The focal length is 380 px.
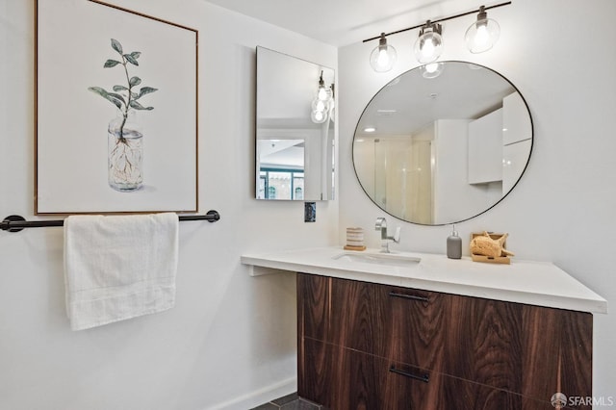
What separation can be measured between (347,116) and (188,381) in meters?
1.81

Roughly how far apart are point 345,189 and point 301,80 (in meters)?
0.75

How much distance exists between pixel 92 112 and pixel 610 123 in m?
2.21

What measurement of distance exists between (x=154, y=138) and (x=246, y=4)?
0.86 meters

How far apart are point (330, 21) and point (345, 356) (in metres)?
1.79

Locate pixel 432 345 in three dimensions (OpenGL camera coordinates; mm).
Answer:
(466, -527, -1430)

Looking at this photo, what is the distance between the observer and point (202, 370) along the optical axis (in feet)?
6.29

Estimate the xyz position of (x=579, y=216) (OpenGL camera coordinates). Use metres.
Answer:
(1.24, -0.05, -1.74)

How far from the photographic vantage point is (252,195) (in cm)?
214

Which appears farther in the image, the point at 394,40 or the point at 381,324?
the point at 394,40

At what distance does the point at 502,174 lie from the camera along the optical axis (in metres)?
1.95

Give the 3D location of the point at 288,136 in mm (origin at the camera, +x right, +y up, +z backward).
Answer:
(-116, 406, -2258)

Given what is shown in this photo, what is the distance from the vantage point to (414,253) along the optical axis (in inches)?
86.8

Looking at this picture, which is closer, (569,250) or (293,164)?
(569,250)

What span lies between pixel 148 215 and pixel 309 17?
1385 mm

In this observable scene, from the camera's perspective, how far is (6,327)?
137 centimetres

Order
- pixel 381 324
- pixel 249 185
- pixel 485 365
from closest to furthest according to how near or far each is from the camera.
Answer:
pixel 485 365, pixel 381 324, pixel 249 185

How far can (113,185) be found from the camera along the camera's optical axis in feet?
5.31

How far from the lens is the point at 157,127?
1.76 meters

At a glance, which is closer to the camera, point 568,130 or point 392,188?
point 568,130

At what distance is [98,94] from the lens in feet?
5.17

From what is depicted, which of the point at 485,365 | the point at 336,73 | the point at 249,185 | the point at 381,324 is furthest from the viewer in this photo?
the point at 336,73

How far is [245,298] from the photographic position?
6.95ft
